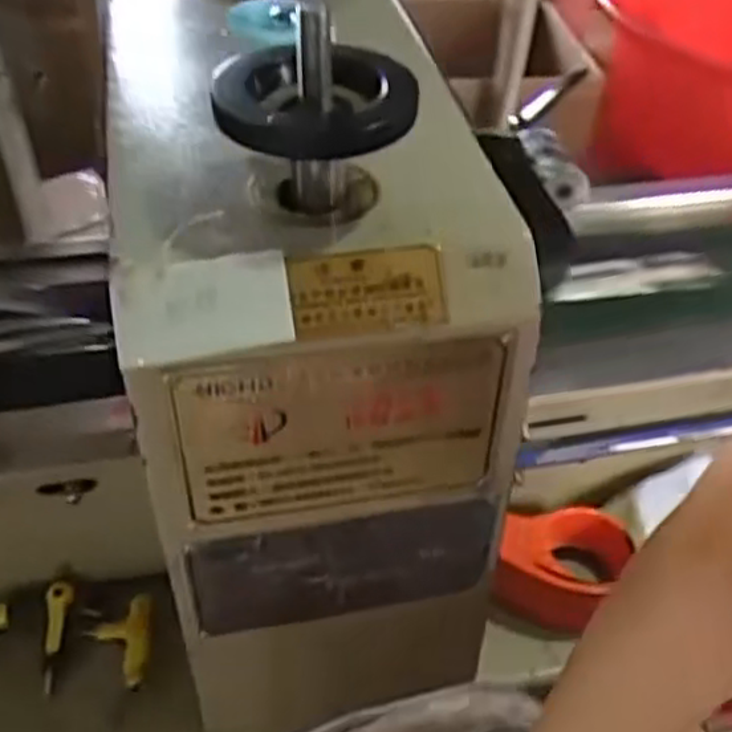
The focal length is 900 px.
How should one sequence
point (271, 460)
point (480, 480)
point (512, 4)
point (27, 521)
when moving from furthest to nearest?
point (512, 4) → point (27, 521) → point (480, 480) → point (271, 460)

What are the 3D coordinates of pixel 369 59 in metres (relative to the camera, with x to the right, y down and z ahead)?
(0.002, -0.146, 0.431)

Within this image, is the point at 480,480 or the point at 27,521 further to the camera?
the point at 27,521

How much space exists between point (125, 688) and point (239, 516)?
272 mm

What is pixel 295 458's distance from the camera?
47.7cm

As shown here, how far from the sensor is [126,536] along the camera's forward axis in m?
0.702

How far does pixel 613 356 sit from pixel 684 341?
0.234ft

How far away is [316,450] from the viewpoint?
476mm

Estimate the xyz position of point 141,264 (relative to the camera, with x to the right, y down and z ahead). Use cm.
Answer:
(-10.2, -4.6, 41.2)

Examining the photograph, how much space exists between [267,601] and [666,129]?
840mm

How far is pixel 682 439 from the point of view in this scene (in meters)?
0.754

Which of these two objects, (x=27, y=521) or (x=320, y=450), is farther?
(x=27, y=521)

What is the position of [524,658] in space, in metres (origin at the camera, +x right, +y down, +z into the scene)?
(0.126, 0.232, 0.701)

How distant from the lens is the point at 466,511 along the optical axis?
539mm

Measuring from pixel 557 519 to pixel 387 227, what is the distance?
1.285 feet

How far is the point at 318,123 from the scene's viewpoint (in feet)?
1.313

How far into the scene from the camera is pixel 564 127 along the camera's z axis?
1.013m

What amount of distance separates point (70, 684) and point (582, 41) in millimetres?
1214

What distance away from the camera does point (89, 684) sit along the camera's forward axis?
0.683 m

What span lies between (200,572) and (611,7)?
99.7 cm

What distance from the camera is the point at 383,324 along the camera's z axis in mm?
433

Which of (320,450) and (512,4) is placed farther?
(512,4)

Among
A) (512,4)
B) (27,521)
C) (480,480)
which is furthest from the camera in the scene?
(512,4)
